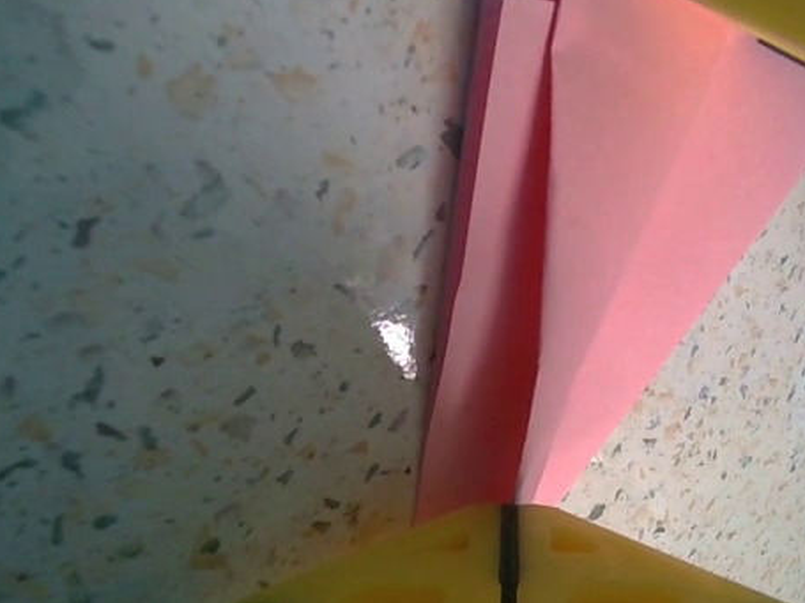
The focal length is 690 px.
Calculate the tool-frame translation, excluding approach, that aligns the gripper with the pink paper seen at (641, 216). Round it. 0.02 meters right / 0.04 meters up
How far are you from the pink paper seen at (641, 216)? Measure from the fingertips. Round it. 0.05 meters
